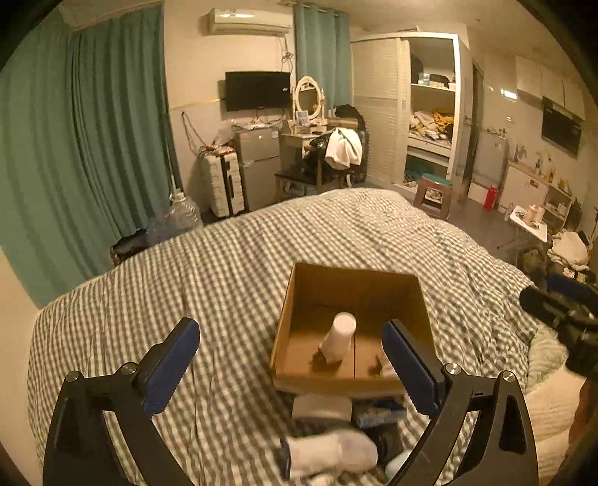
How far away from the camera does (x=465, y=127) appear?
172.3 centimetres

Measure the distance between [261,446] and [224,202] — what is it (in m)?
1.992

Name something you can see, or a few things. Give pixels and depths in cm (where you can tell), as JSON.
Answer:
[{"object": "white sock", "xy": [333, 454]}, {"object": "open cardboard box", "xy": [407, 299], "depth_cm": 37.0}, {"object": "white bottle", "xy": [338, 337], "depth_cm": 29.7}, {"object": "white flat box", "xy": [321, 408], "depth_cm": 24.2}]

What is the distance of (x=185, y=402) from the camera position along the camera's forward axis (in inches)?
11.80

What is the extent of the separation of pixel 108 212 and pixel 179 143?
97.0cm

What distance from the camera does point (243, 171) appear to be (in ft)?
6.444

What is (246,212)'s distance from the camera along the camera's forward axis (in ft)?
7.324

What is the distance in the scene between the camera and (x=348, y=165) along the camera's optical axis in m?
1.456

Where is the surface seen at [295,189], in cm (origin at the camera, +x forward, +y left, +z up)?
(204.1, -4.7, 60.3)

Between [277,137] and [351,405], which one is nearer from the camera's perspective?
[351,405]

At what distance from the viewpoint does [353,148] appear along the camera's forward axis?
4.651 feet

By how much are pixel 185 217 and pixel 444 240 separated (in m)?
1.621

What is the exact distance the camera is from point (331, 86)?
2268 mm

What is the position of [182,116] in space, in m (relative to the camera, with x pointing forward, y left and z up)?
(1.721, 1.016, 1.328)

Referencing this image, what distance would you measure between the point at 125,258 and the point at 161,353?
216.9cm

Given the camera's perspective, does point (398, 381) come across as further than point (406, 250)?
No

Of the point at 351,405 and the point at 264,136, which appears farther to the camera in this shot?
the point at 264,136

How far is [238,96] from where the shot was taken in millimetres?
1845
